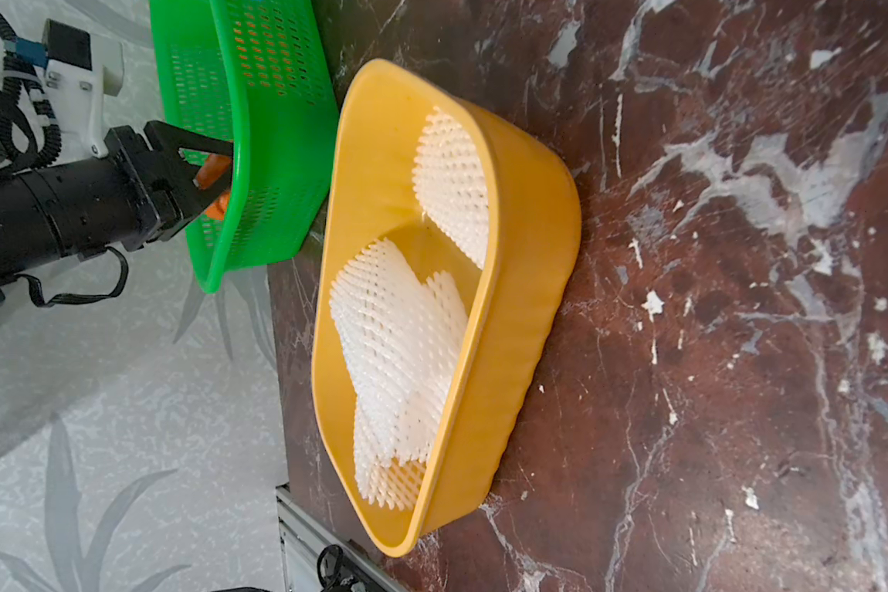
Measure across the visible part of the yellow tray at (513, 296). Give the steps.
Actual size ≈ 20.6 cm
Edges: (415, 543), (469, 103)
Apparent size = sqrt((469 - 415)^2 + (543 - 103)^2) = 443 px
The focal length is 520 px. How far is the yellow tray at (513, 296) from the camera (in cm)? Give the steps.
Depth = focal length * actual size / apparent size = 520 * 20.6 / 443 = 24.2 cm
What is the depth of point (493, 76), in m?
0.291
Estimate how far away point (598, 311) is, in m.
0.251
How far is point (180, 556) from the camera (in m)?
0.703
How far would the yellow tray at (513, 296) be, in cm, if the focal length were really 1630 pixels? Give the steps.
Depth = focal length * actual size / apparent size = 1630 * 20.6 / 443 = 75.8 cm
